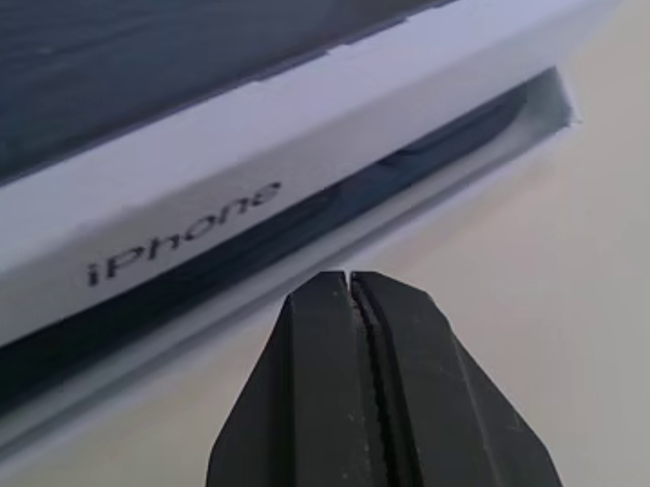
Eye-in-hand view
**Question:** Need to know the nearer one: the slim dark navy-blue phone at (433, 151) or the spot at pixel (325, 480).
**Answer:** The spot at pixel (325, 480).

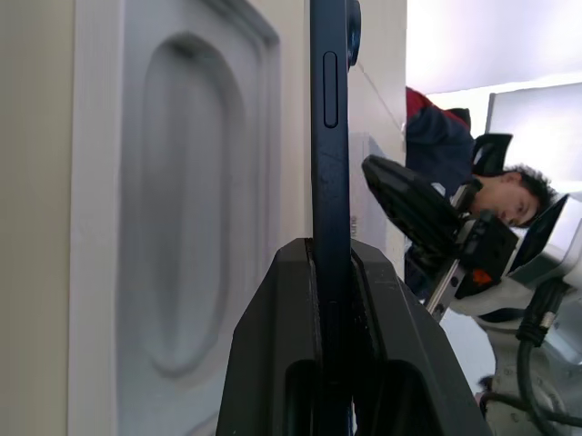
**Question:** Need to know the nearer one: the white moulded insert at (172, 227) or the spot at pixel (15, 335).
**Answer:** The spot at pixel (15, 335).

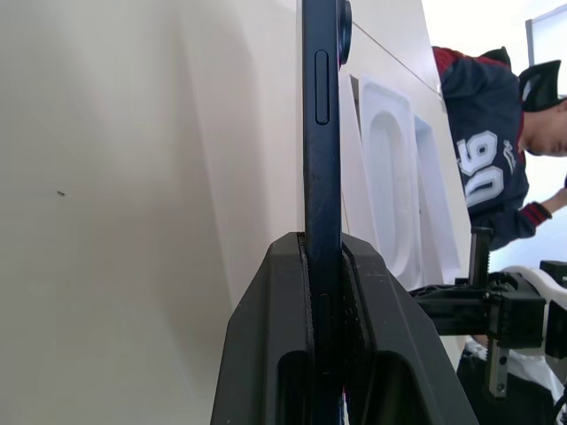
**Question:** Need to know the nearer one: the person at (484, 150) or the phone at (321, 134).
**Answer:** The phone.

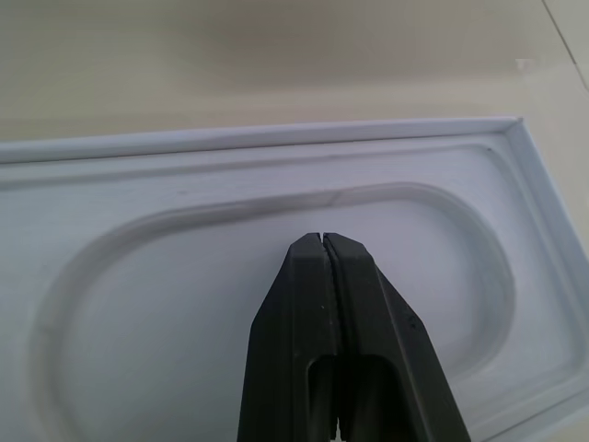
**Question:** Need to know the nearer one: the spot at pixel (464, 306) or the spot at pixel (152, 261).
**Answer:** The spot at pixel (152, 261).

